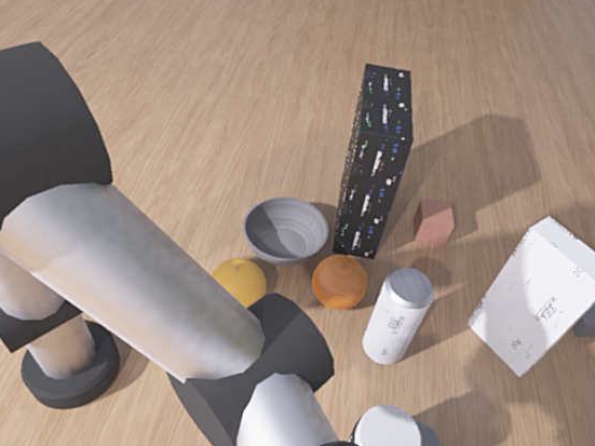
the block at pixel (433, 223) → the surface at (99, 349) length:
0.459 m
the bowl at pixel (285, 230) depth from viewpoint:
0.707 m
camera range to the box at pixel (374, 160):
0.559 m
camera proximity the can at pixel (397, 314) vs the block at pixel (433, 223):
the can
camera-nearest of the surface at (424, 431) and the surface at (274, 245):
the surface at (424, 431)
farther from lens, the surface at (27, 441) or the surface at (102, 88):
the surface at (102, 88)
range to the surface at (351, 275):
0.588 m
camera depth of the surface at (107, 355):
0.525 m
